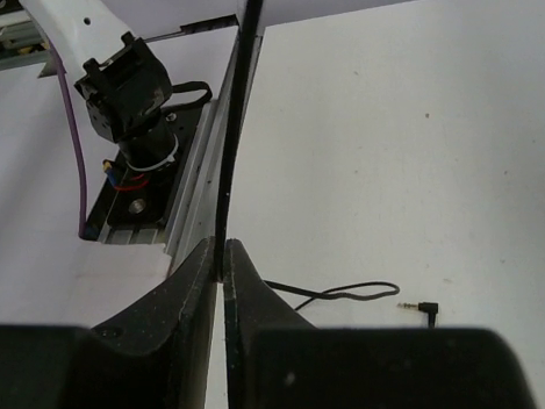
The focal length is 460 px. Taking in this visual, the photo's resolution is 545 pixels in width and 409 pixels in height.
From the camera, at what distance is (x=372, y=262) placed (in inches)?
15.33

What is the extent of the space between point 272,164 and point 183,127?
14.5cm

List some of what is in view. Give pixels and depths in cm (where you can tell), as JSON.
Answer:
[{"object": "plug", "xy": [430, 307], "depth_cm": 35.0}, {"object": "cord", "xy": [245, 66]}]

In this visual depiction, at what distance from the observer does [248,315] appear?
84 mm

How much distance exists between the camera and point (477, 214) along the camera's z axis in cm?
39.8

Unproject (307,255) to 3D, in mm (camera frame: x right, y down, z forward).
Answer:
(30, 45, 408)

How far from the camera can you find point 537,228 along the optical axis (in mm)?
376

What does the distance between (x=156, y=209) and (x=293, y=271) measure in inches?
6.80

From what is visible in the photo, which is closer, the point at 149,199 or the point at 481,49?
the point at 149,199

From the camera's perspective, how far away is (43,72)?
79.5cm

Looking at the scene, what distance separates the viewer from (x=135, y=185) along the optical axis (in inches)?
19.94

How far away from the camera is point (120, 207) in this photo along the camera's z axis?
498 mm

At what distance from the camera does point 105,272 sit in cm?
44.8

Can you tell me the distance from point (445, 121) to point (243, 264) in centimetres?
41.6

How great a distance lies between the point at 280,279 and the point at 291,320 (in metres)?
0.317

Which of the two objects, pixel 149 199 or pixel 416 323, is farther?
pixel 149 199

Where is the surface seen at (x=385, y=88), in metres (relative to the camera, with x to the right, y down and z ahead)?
(0.129, -0.134, 0.534)

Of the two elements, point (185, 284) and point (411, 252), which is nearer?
point (185, 284)
